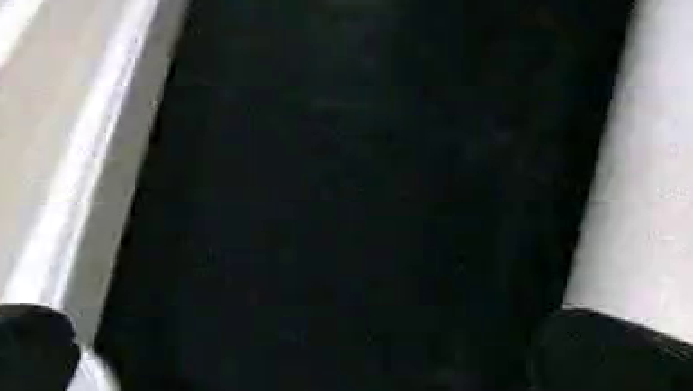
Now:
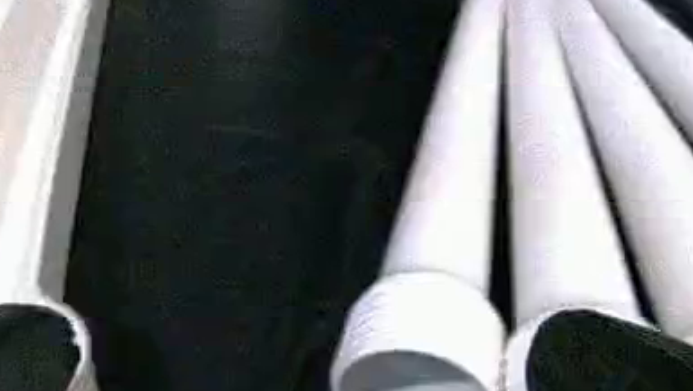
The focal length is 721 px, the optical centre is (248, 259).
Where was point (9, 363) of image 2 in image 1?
on the gripper
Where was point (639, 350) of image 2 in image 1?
on the gripper
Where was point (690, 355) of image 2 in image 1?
on the gripper
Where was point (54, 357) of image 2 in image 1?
on the gripper
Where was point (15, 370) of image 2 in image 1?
on the gripper
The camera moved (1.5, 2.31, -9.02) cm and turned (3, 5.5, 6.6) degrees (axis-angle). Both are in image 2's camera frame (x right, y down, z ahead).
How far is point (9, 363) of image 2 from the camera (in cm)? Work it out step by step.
Match in image 1: it moves with the camera, so can't triangulate
Depth ≈ 8.2 cm
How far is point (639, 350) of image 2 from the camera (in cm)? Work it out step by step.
Match in image 1: it moves with the camera, so can't triangulate
Depth ≈ 8.0 cm
